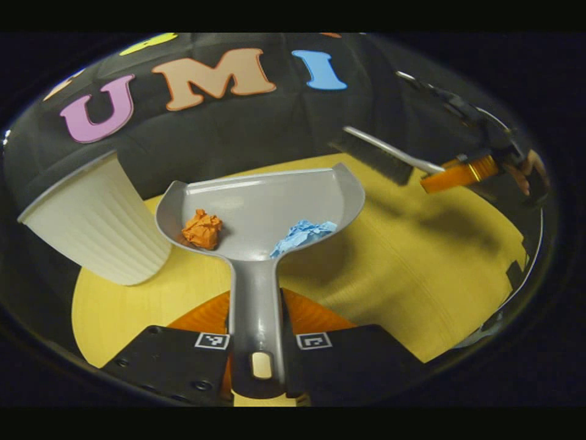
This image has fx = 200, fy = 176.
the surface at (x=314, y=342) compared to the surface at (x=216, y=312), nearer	the surface at (x=314, y=342)
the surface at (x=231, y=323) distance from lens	8.3 centimetres
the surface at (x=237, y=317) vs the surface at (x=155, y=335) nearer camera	the surface at (x=155, y=335)
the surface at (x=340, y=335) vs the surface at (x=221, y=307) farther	the surface at (x=221, y=307)
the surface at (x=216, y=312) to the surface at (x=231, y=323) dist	1.6 centimetres
